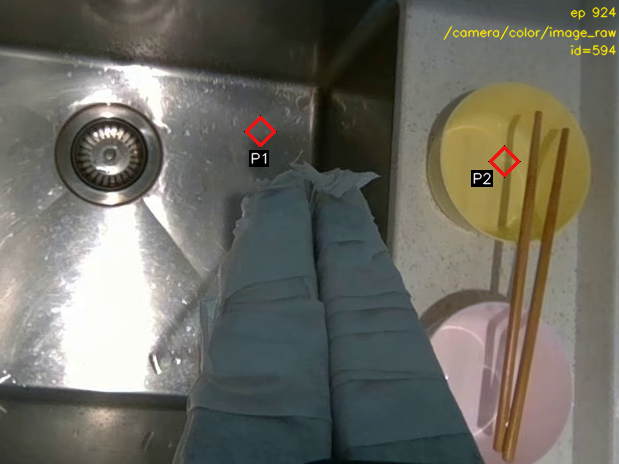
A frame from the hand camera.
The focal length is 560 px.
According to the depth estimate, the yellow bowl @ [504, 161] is 460 millimetres from the camera.
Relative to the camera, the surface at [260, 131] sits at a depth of 651 millimetres.
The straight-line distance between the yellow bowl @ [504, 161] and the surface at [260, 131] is 292 millimetres.
